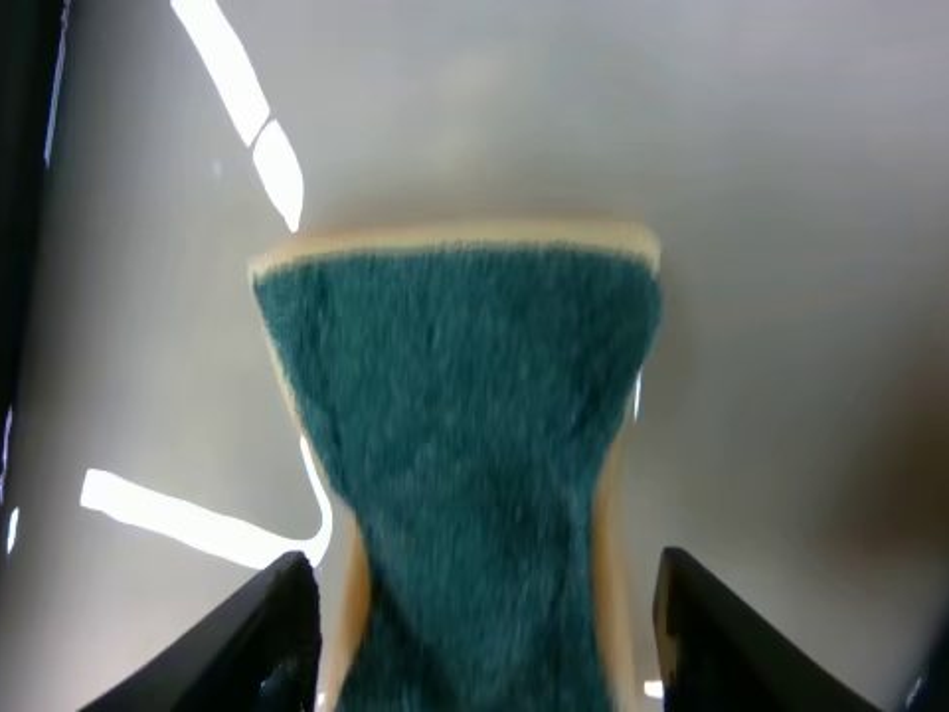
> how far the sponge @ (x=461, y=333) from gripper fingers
3.9 cm
